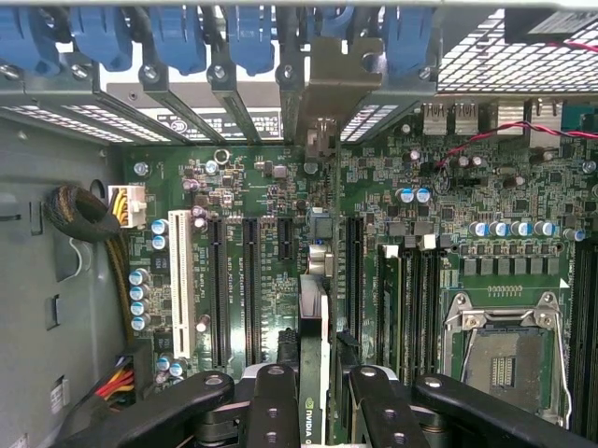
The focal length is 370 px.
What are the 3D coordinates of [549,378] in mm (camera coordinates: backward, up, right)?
(-232, -96, 161)

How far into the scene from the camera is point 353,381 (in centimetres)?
10.1

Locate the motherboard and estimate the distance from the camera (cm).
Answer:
(280, 187), 22.0 cm

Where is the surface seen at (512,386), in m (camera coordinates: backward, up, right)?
(-0.232, -0.101, 0.137)

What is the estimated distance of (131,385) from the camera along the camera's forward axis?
0.202 metres

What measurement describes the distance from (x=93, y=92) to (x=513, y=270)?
235 mm

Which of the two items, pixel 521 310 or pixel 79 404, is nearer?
pixel 79 404

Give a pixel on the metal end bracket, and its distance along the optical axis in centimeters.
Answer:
(327, 85), 10.5 centimeters

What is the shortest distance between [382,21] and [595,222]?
0.211 m

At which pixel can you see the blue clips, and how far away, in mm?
[177, 37], 94 mm

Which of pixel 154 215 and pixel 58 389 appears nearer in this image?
pixel 58 389

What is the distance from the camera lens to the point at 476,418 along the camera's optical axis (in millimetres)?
85

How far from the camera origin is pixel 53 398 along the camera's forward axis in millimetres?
163

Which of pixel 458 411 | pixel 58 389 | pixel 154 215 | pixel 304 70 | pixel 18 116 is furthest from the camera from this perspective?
pixel 154 215

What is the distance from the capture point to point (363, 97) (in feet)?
0.376

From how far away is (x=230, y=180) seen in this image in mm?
218

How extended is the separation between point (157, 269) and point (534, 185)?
235mm

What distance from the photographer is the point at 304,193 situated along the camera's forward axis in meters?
0.221

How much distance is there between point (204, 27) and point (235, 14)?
0.51 inches

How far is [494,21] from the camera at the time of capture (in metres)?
0.106
